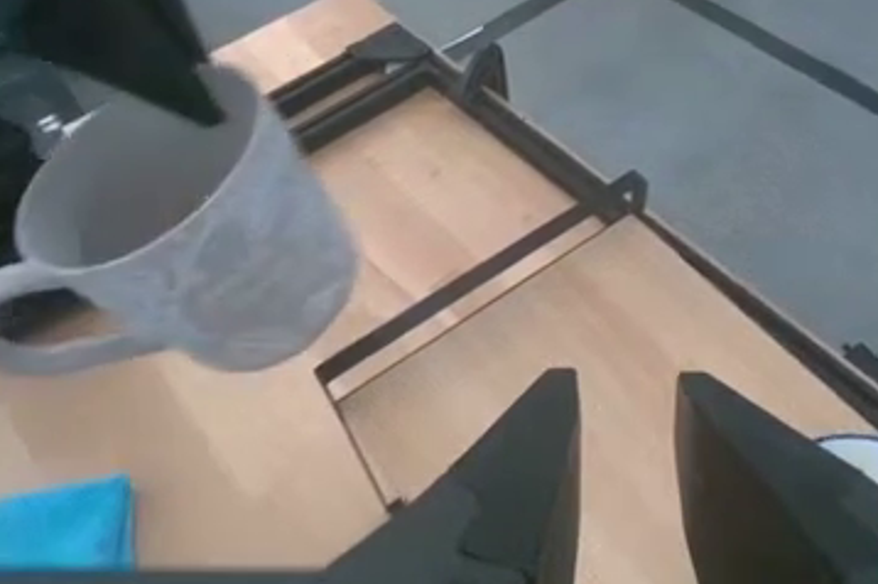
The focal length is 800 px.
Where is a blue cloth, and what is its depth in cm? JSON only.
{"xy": [57, 528], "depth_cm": 49.7}
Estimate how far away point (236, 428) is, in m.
0.552
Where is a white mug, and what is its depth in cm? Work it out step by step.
Pixel: (165, 190)
Edge pixels: (64, 142), (203, 364)
Apparent size = √((203 - 64)² + (364 - 142)²) = 262 px
Real size ≈ 10.5 cm
Depth = focal length × real size / apparent size = 800 × 10.5 / 262 = 32.1 cm
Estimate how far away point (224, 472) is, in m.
0.533
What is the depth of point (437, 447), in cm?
38.2
